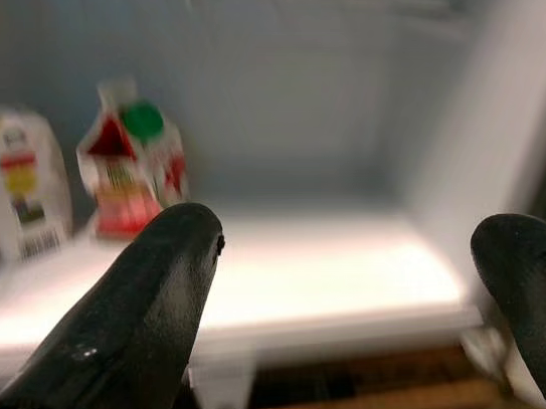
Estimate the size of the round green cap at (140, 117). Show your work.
Real size ≈ 2.6 cm
Edge pixels: (133, 105), (152, 136)
Size in pixels = √((152 - 133)² + (136 - 105)²) = 36 px
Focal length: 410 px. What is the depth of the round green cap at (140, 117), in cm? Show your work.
Distance from the camera = focal length × real size / size in pixels = 410 × 2.6 / 36 = 29.6 cm
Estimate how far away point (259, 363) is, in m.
0.25
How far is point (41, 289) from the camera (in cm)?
26.2
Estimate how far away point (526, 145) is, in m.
0.23
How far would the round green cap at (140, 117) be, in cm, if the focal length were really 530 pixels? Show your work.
Distance from the camera = focal length × real size / size in pixels = 530 × 2.6 / 36 = 38.3 cm
